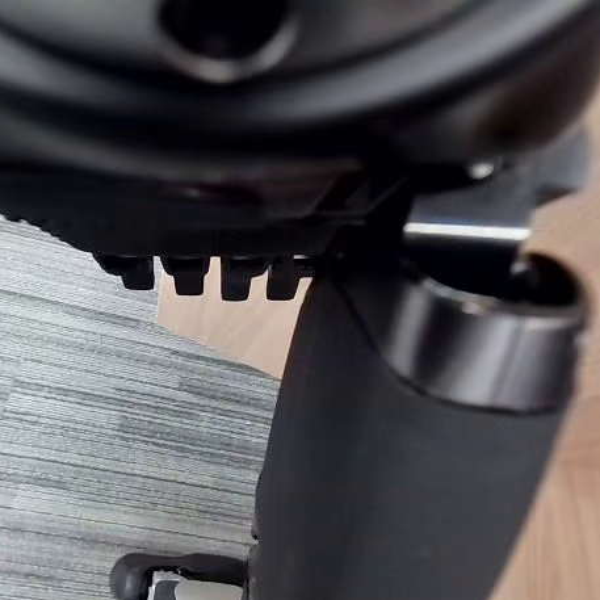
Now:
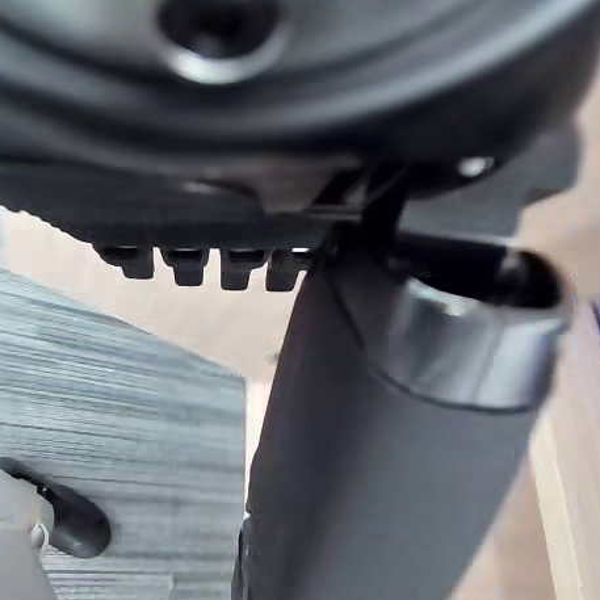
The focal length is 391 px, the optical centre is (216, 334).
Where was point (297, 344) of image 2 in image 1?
on the gripper
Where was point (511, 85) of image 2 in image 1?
on the gripper
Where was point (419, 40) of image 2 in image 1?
moved
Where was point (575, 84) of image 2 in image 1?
on the gripper
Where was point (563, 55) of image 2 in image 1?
on the gripper
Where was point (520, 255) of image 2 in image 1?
on the gripper
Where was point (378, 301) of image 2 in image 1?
on the gripper
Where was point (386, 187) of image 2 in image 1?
on the gripper
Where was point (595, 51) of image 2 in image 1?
on the gripper
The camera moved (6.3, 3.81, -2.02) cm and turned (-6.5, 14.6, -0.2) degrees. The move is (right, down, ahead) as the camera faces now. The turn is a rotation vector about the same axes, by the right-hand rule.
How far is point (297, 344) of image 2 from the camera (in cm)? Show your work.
Match in image 1: it moves with the camera, so can't triangulate
Depth by eye: about 6.2 cm
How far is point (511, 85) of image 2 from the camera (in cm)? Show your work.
Match in image 1: it moves with the camera, so can't triangulate
Depth by eye: about 3.8 cm
